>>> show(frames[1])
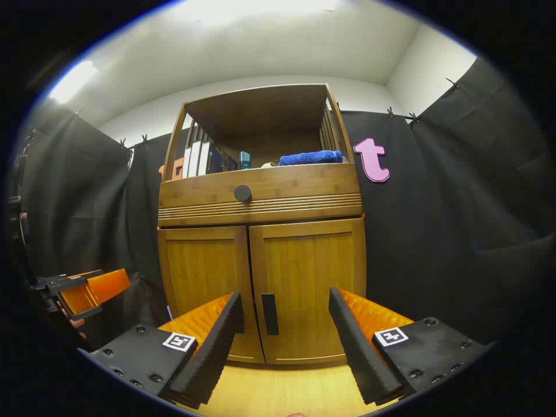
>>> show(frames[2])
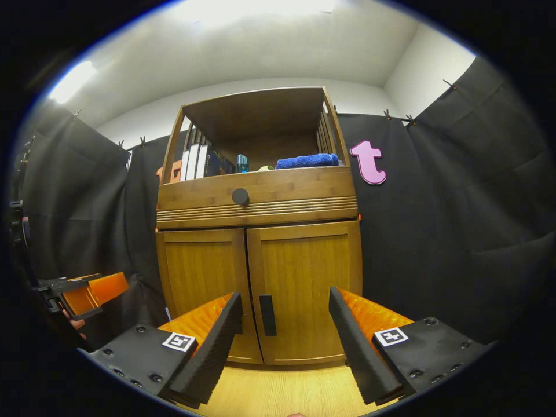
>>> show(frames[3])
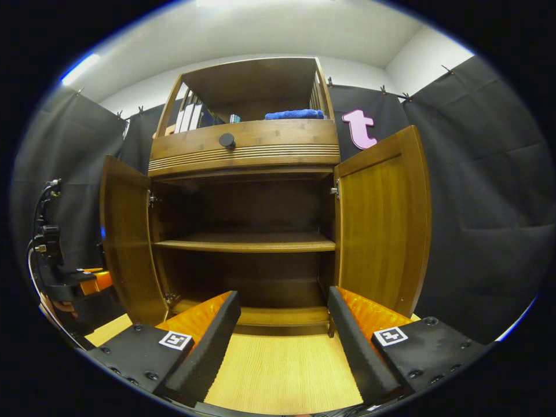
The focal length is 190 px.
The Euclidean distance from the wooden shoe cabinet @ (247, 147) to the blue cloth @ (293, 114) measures 19.1 centimetres.
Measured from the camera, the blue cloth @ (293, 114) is 49.6 centimetres away.
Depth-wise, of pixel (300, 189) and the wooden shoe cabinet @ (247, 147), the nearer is the wooden shoe cabinet @ (247, 147).
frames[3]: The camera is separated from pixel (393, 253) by 22.3 centimetres.
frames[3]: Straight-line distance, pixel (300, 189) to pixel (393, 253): 63.6 centimetres.
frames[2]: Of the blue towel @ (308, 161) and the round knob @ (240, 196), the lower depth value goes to the round knob.
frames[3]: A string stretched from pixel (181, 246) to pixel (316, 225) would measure 57.3 centimetres.
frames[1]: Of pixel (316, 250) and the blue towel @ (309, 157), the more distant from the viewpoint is the blue towel @ (309, 157).
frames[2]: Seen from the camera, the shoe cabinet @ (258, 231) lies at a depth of 44.5 centimetres.
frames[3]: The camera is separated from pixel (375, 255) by 27.6 centimetres.
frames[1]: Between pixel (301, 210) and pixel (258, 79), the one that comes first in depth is pixel (301, 210).
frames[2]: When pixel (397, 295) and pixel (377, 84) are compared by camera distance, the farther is pixel (377, 84).
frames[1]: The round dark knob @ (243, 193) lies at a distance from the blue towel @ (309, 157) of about 22.1 centimetres.
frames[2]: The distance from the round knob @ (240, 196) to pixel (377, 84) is 272.2 centimetres.
